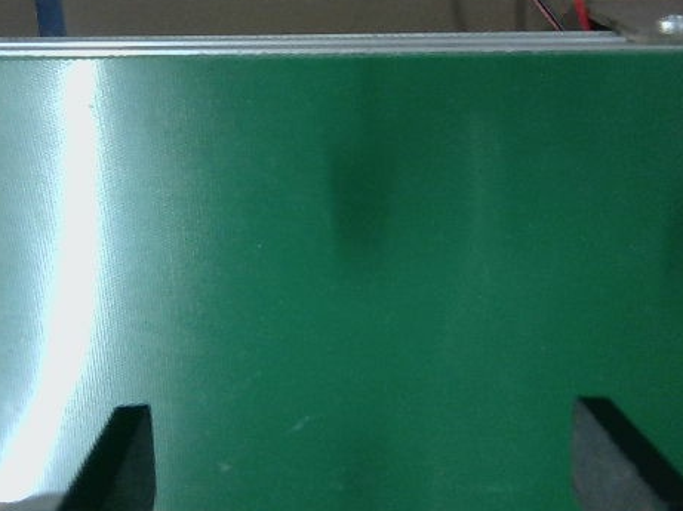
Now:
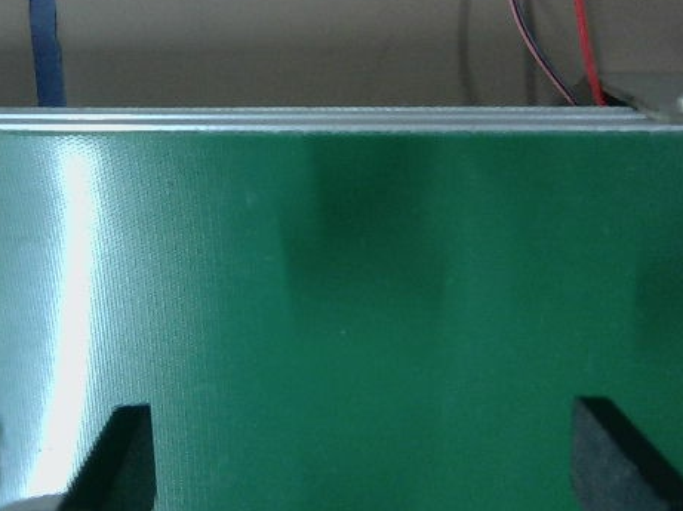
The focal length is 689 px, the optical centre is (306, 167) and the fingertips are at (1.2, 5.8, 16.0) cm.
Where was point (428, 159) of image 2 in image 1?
[419, 82]
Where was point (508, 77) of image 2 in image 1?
[499, 8]
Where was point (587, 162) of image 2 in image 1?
[575, 85]
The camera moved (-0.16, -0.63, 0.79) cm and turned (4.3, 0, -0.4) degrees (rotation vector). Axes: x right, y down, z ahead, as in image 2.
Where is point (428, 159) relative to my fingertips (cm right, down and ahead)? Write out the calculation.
Match in image 1: (419, 82)
Lens distortion: small
Corrected for the turn = (419, 82) rotated by (-4.3, 0, 0.4) degrees = (419, 135)
Parallax in y = 135 − 159 = -24 px
Pixels from centre = 135 − 167 = -32 px
Depth = (focal length × move down − pixels from centre × move ahead) ÷ parallax = (689 × (-0.63) − (-32) × 0.79) ÷ (-24) = (-434.07 − (-25.28)) ÷ (-24) = -408.79 ÷ (-24) = 17.0 cm
Right of the camera = (x − centre x) × depth ÷ focal length = (428 − 306) × 17.0 ÷ 689 = 3.0 cm
Down from the camera = (y − centre y) × depth ÷ focal length = (159 − 167) × 17.0 ÷ 689 = -0.2 cm
Offset = (right, down, depth) − fingertips = (3.0, -0.2, 17.0) − (1.2, 5.8, 16.0) = (1.8, -6.0, 1.0) cm
Would closing now pinch that exact spot? no
